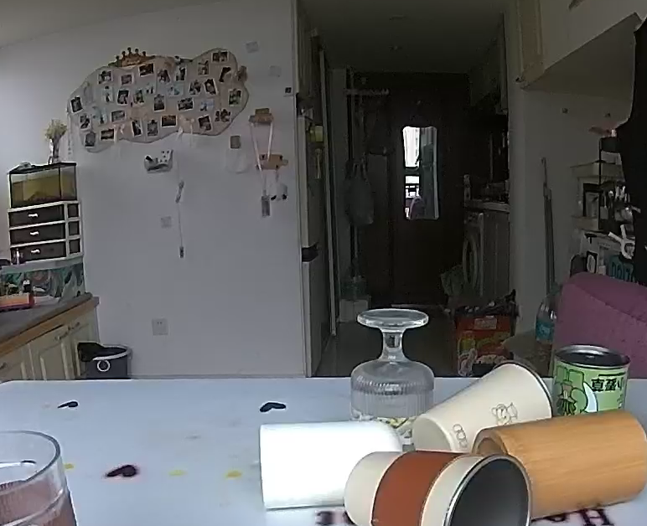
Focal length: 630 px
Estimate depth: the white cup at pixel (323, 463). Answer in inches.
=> 16 inches
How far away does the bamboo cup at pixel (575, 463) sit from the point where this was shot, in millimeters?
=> 390 millimeters
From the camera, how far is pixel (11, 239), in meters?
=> 2.94 meters
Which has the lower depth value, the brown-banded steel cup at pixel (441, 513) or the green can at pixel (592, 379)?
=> The brown-banded steel cup
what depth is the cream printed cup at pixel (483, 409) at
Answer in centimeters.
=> 48 centimeters
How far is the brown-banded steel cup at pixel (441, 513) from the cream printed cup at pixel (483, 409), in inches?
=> 7 inches
